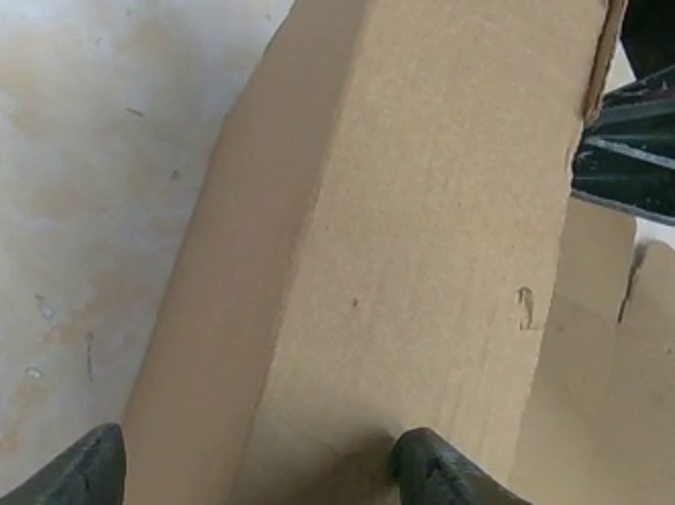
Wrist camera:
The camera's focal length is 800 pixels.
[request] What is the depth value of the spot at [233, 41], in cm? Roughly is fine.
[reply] It's 36 cm away.
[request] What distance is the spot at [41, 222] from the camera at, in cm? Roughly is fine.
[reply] I'd say 30 cm.
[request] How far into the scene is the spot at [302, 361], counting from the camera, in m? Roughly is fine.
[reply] 0.14 m.
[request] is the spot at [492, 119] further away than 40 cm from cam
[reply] Nope.
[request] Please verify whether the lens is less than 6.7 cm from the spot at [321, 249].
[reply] Nope.
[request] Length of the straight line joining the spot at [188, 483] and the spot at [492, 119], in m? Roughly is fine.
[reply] approx 0.10 m
